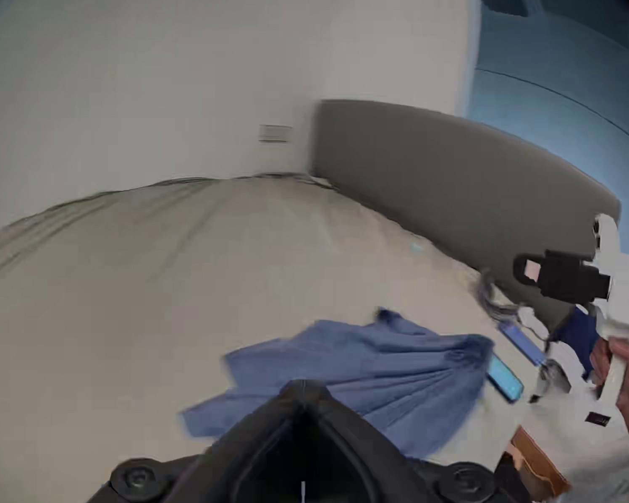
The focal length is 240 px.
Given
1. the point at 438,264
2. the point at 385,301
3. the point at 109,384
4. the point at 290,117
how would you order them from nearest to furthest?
the point at 109,384 → the point at 385,301 → the point at 438,264 → the point at 290,117

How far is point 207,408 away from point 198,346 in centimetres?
11.3

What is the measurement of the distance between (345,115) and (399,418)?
4.257ft

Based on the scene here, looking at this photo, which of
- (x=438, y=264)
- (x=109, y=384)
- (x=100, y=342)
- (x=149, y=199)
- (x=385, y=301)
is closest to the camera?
(x=109, y=384)

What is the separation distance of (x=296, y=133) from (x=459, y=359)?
4.535ft

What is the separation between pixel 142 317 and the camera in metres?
0.364

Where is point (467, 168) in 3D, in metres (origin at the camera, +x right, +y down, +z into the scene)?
(0.531, -0.304, 0.704)

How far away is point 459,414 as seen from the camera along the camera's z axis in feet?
0.954

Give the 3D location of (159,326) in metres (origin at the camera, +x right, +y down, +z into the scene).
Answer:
(-0.283, 0.129, 0.360)

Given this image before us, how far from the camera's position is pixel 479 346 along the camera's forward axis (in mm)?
395

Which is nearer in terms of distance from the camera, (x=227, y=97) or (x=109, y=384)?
(x=109, y=384)

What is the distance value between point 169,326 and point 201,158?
3.373ft

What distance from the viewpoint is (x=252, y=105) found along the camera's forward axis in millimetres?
1112

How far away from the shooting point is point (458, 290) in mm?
628

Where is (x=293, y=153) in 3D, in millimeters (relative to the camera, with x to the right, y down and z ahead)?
(-125, -603, 1396)

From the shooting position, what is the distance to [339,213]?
97.8cm

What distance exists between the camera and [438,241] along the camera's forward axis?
86.3 centimetres

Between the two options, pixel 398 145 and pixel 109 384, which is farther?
pixel 398 145

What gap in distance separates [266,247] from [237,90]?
3.093ft

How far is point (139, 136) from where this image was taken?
861 millimetres

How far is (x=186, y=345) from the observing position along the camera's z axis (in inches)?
13.34

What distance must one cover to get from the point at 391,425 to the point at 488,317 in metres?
0.470

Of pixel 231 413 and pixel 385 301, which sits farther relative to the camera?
pixel 385 301
